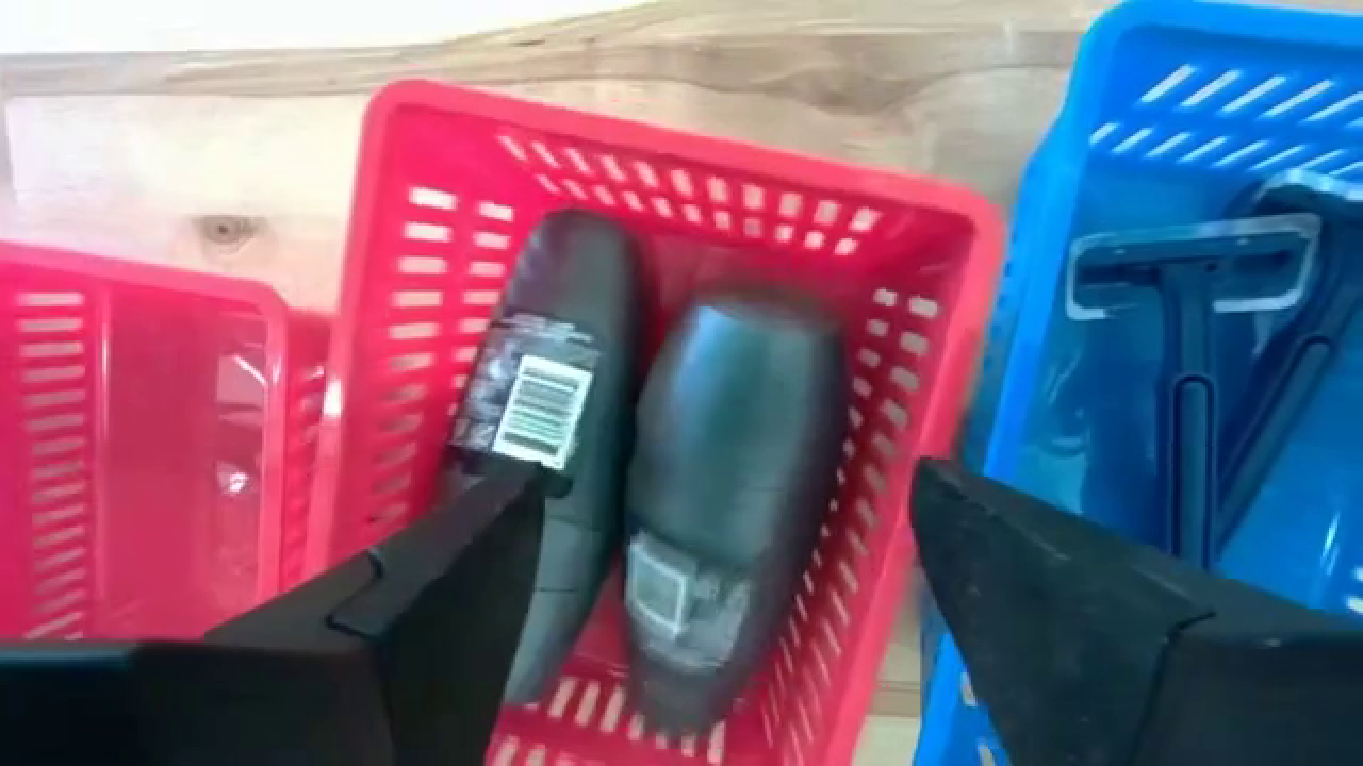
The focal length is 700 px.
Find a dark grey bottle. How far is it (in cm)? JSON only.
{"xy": [746, 390], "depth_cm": 13.5}
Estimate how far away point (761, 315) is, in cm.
13.5
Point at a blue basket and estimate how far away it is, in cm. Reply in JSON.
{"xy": [1214, 103], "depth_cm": 12.3}
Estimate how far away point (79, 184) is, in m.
0.197
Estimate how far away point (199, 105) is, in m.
0.190
